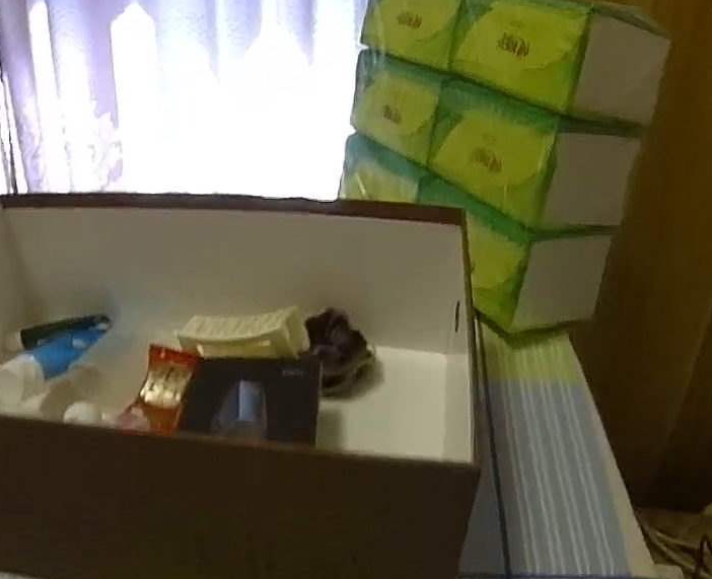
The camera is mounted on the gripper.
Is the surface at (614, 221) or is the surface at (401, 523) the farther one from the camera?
The surface at (614, 221)
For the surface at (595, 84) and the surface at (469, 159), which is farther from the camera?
The surface at (469, 159)
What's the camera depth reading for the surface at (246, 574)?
333 millimeters
